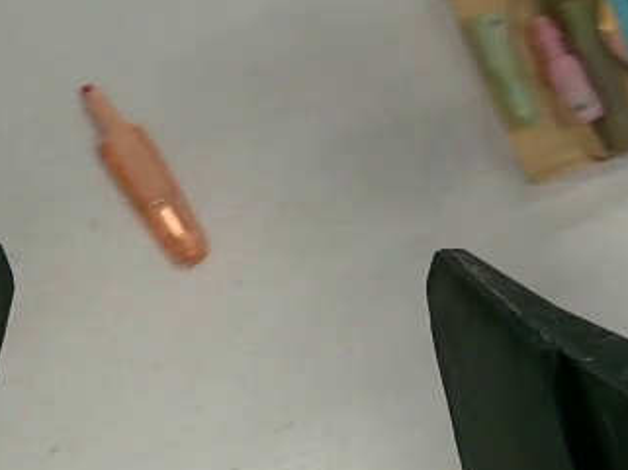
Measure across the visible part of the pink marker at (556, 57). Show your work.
Actual size ≈ 8.5 cm
Endpoints: (535, 18), (590, 122)
Size in the image = √((590 - 535)² + (122 - 18)²) = 118 px
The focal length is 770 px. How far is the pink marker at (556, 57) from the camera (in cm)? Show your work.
Distance = focal length × actual size / size in the image = 770 × 8.5 / 118 = 55.5 cm
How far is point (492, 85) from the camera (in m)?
0.536
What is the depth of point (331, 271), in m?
0.457
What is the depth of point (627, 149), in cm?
52.0
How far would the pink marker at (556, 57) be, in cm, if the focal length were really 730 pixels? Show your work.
Distance = focal length × actual size / size in the image = 730 × 8.5 / 118 = 52.6 cm
